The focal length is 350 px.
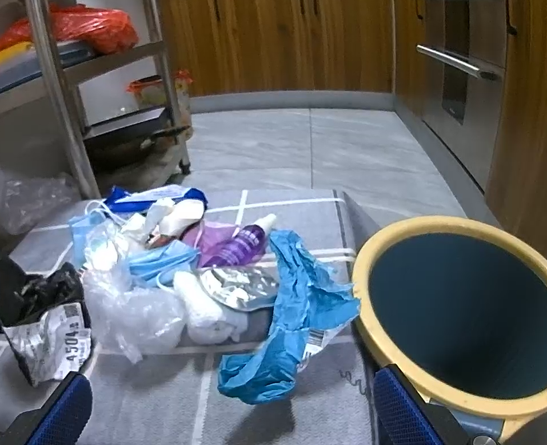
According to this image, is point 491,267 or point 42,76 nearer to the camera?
point 491,267

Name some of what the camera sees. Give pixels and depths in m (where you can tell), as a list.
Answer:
- blue bag [285, 320]
- bin [470, 314]: 0.413 m

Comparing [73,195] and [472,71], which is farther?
[73,195]

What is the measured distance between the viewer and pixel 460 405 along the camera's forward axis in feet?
0.643

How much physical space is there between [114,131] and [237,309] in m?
0.870

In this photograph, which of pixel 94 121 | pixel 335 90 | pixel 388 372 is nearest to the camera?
pixel 388 372

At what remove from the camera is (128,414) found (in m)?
0.235

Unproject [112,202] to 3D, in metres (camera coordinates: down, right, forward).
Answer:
(-0.034, -0.235, 0.481)

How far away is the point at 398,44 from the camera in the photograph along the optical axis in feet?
4.725

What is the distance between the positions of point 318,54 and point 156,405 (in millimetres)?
1695

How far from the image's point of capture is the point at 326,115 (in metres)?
1.642

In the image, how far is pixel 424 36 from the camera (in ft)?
3.522

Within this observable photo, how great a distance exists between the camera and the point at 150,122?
955mm

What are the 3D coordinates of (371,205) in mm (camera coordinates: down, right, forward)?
(-52, 269, 937)

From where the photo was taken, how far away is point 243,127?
5.061ft

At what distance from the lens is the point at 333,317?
269mm

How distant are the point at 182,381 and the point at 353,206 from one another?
369 millimetres

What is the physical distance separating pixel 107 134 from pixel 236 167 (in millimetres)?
443
